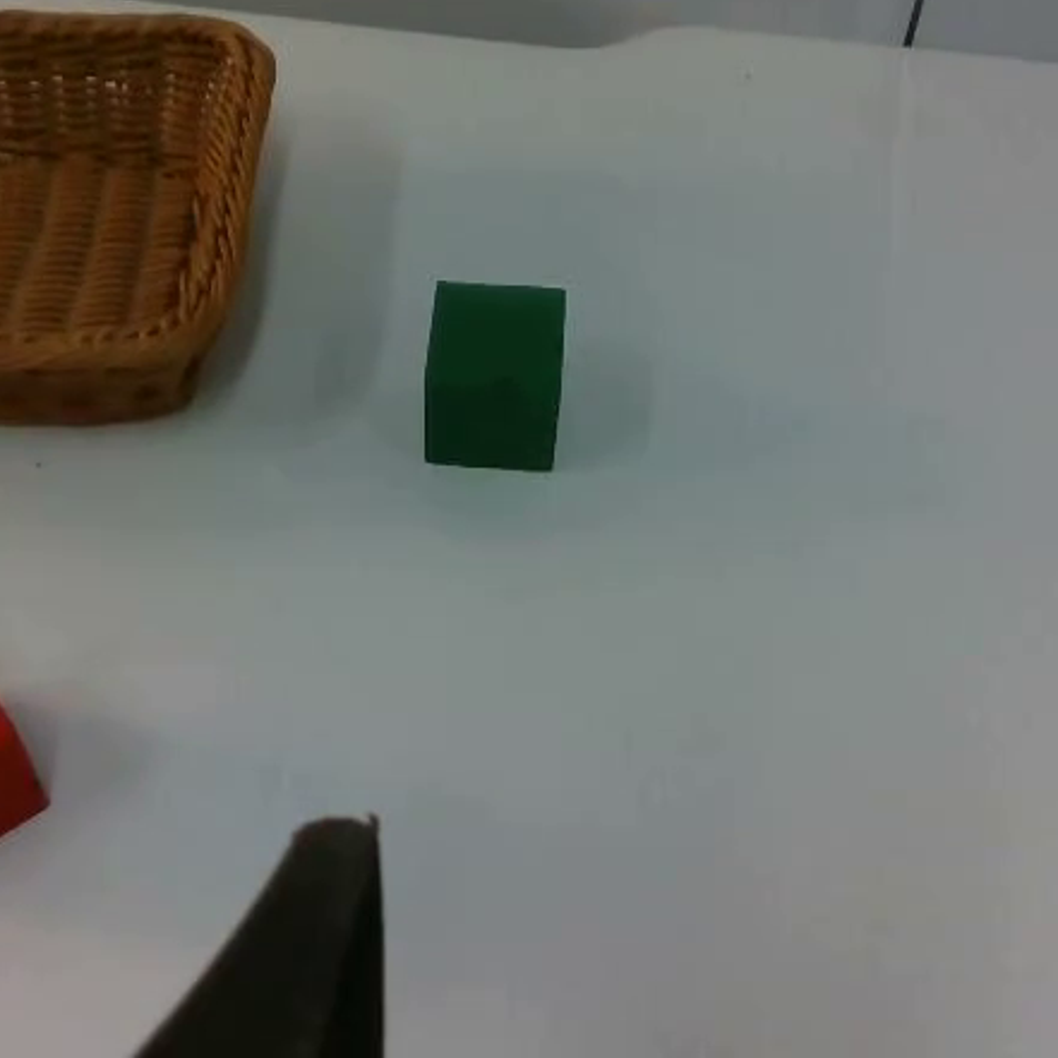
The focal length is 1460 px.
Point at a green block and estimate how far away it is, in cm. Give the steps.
Position in the image: (497, 337)
Edges: (489, 465), (498, 286)
Apparent size = √((498 − 489)² + (465 − 286)²) = 179 px
True size ≈ 6.6 cm
Distance = focal length × true size / apparent size = 1460 × 6.6 / 179 = 53.8 cm
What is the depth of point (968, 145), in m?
0.66
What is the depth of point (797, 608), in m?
0.51
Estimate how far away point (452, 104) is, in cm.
68.4
